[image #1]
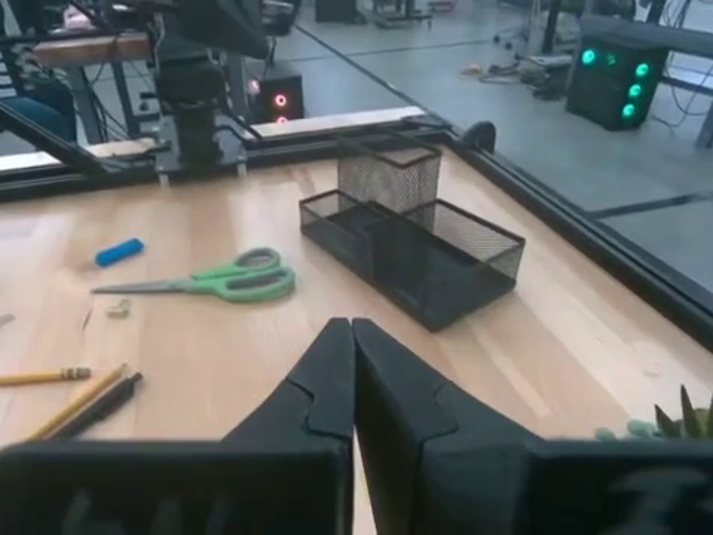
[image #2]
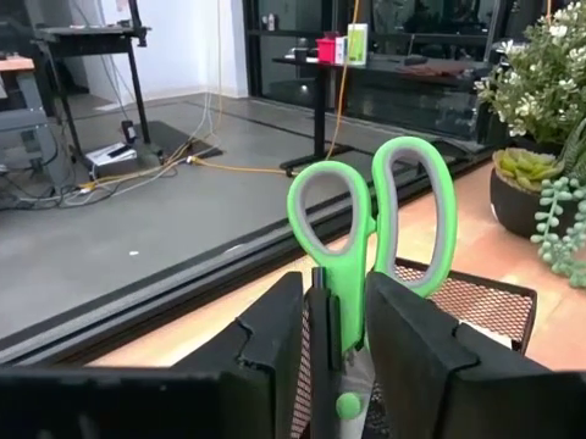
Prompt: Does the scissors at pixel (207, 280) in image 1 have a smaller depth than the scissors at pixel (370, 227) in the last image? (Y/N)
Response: N.

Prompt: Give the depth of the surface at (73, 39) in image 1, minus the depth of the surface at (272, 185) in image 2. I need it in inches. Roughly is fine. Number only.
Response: -51

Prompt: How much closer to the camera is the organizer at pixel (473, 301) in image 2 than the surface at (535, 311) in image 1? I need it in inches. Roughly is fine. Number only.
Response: 6

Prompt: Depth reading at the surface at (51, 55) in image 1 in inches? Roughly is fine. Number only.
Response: 59

